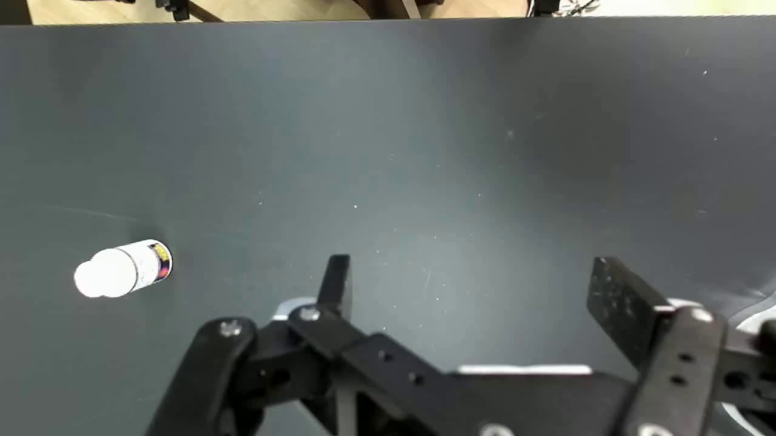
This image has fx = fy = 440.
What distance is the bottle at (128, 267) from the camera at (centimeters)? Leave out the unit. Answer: 51.9
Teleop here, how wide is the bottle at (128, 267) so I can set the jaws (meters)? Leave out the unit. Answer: 0.056
